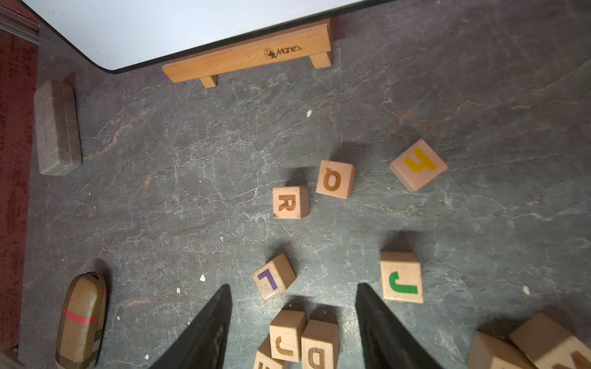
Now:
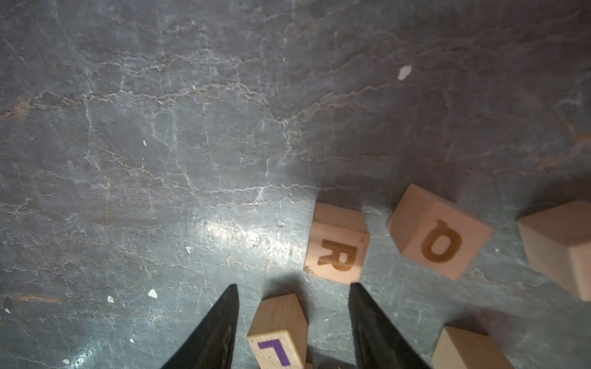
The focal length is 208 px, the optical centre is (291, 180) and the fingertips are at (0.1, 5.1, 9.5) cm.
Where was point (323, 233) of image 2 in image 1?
[278, 192]
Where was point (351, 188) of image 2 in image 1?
[300, 175]
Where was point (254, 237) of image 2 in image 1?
[256, 220]
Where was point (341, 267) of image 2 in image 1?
[290, 208]
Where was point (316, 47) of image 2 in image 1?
[270, 115]
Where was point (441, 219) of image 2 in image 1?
[327, 167]
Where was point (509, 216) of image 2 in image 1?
[385, 165]
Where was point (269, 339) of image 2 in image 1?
[263, 271]
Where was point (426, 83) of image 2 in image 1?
[320, 114]
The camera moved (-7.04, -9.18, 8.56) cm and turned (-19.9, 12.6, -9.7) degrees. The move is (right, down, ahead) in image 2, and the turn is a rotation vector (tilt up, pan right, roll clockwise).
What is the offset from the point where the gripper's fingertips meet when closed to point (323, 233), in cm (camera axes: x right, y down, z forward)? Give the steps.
Match in image 1: (278, 192)
Lens distortion: small
With the camera's turn undone = (278, 192) rotated by (19.9, -12.6, 9.7) degrees = (233, 110)
Disparity in y = 110 - 233 = -123 px
Pixels from centre = 110 - 180 = -70 px
Depth = (focal length × move down - pixels from centre × move ahead) / disparity = (208 × (-9.18) - (-70) × 8.56) / (-123) = (-1909.44 - (-599.2)) / (-123) = -1310.24 / (-123) = 10.7 cm
Right of the camera ≈ 1.6 cm
Down from the camera ≈ 2.5 cm
From the fingertips = (right, down, depth) - fingertips = (1.6, 2.5, 10.7) - (0.1, 5.1, 9.5) = (1.5, -2.6, 1.2) cm
Between the fingers? no
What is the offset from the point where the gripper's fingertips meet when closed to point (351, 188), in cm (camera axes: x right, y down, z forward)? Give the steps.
Match in image 1: (300, 175)
Lens distortion: small
With the camera's turn undone = (300, 175) rotated by (19.9, -12.6, 9.7) degrees = (260, 96)
Disparity in y = 96 - 188 = -92 px
Pixels from centre = 96 - 180 = -84 px
Depth = (focal length × move down - pixels from centre × move ahead) / disparity = (208 × (-9.18) - (-84) × 8.56) / (-92) = (-1909.44 - (-719.04)) / (-92) = -1190.4 / (-92) = 12.9 cm
Right of the camera = (x - centre x) × depth / focal length = (351 - 291) × 12.9 / 208 = 3.7 cm
Down from the camera = (y - centre y) × depth / focal length = (188 - 180) × 12.9 / 208 = 0.5 cm
From the fingertips = (right, down, depth) - fingertips = (3.7, 0.5, 12.9) - (0.1, 5.1, 9.5) = (3.6, -4.6, 3.4) cm
Between the fingers? no
